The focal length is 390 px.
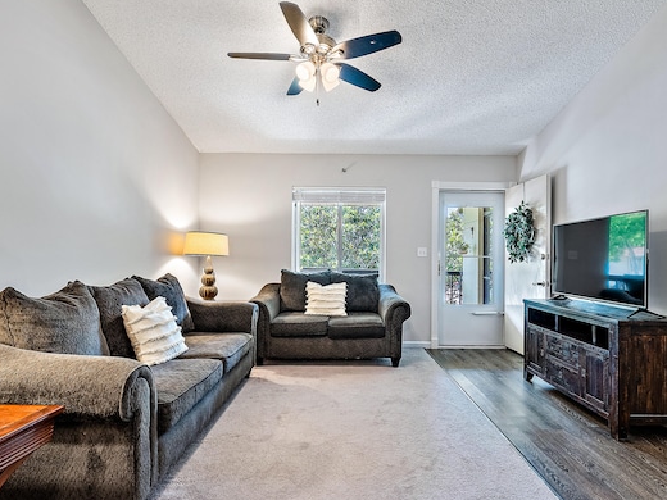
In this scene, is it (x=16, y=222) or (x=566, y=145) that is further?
(x=566, y=145)

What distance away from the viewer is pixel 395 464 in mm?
2034

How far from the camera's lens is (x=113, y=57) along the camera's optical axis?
307 cm

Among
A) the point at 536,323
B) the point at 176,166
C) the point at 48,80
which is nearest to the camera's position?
the point at 48,80

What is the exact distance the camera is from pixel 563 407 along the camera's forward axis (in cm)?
290

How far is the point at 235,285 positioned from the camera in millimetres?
4949

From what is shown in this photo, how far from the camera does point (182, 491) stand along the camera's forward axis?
1810 mm

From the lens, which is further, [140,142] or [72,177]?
[140,142]

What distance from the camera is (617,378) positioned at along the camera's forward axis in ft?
7.83

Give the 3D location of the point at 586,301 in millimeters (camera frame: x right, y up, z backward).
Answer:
(2153, -443, -3272)

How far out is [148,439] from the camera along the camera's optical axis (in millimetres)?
1617

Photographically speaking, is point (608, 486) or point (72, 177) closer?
point (608, 486)

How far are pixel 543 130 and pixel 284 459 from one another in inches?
162

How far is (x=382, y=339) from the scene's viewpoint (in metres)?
3.89

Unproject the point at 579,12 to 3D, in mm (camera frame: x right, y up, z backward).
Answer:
(1688, 1632, -2679)

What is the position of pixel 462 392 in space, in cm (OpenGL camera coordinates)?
(105, -117, -315)

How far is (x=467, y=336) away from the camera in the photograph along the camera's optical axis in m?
4.88

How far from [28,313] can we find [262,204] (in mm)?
3294

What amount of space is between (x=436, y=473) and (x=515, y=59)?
3.06 metres

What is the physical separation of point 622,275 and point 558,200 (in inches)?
57.5

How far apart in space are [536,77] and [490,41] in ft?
2.43

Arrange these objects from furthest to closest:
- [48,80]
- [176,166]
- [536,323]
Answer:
[176,166]
[536,323]
[48,80]

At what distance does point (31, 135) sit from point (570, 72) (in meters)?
3.97
